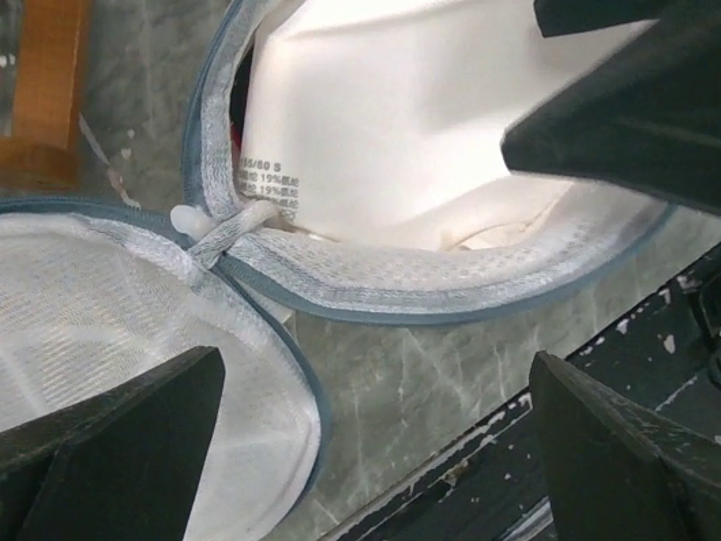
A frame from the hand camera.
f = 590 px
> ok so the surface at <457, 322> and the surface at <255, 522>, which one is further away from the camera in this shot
It would be the surface at <255, 522>.
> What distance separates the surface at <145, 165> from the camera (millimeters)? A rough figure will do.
Approximately 257 mm.
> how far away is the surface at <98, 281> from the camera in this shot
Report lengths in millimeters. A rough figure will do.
About 172 mm from the camera.
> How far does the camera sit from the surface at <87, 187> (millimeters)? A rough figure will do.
249 mm.
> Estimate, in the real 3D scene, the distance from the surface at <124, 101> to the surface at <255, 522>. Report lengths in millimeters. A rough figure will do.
That's roughly 180 mm.
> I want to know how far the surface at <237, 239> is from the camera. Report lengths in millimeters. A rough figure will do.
174 mm.
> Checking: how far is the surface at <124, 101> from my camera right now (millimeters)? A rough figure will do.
About 256 mm.
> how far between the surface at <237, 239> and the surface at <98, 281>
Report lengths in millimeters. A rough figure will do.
Around 41 mm, point to point.
